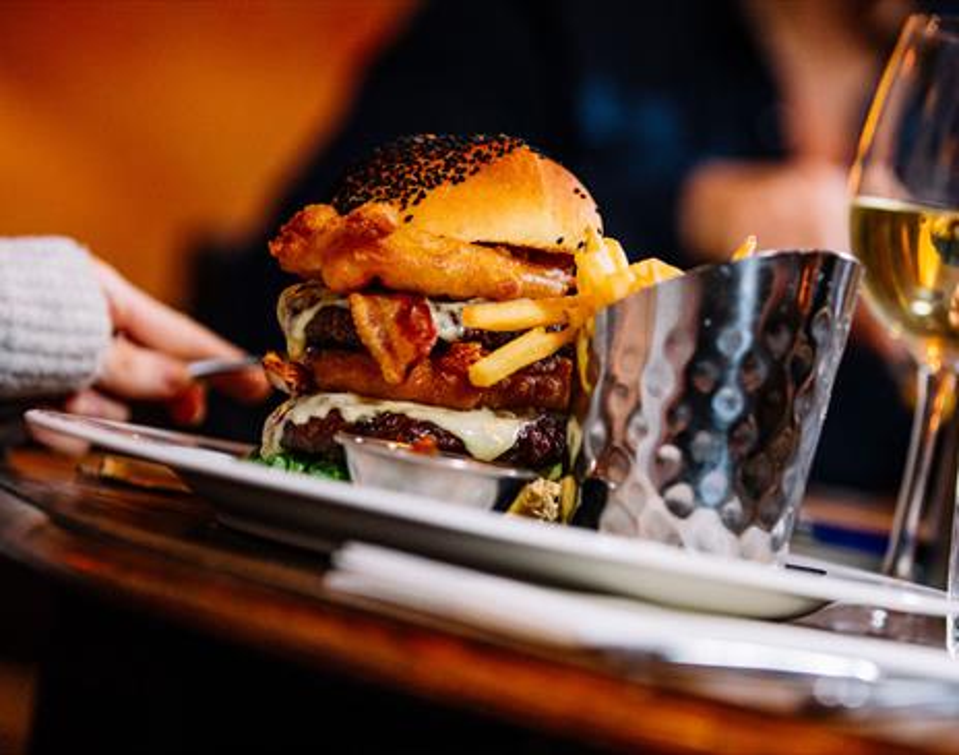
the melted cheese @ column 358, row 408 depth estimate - 83.0 cm
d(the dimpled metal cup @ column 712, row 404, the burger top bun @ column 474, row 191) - 14.7 cm
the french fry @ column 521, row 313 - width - 1.2 cm
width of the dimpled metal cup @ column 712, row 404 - 9.2 cm
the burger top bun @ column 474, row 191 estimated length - 10.2 cm
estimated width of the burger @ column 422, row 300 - 13.0 cm
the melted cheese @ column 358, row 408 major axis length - 10.2 cm
